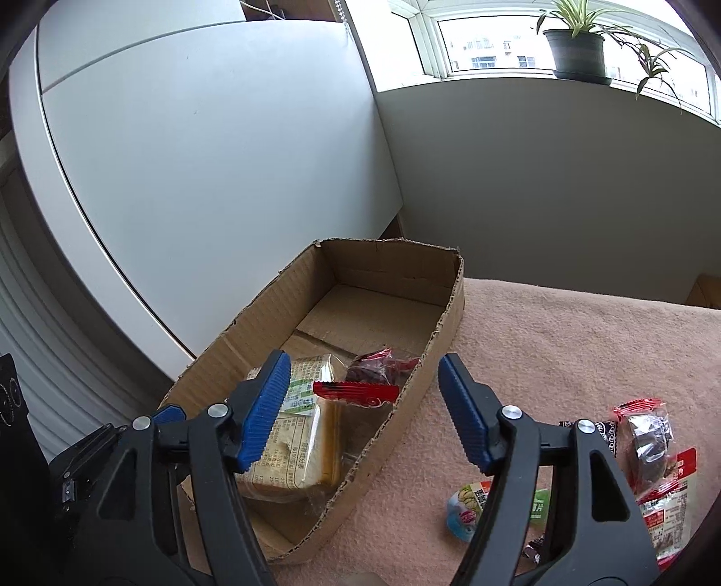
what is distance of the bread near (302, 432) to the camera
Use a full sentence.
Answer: Seen from the camera, the bread near (302, 432) lies at a depth of 15.6 cm.
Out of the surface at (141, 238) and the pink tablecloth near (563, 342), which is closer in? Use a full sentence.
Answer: In this photo, of the surface at (141, 238) and the pink tablecloth near (563, 342), the one closer to the camera is the pink tablecloth near (563, 342).
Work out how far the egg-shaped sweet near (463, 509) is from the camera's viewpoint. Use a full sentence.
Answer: The egg-shaped sweet near (463, 509) lies at roughly 11.1 cm from the camera.
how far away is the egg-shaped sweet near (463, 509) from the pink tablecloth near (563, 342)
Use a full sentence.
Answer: distance from the pink tablecloth near (563, 342) to the egg-shaped sweet near (463, 509) is roughly 15.3 cm
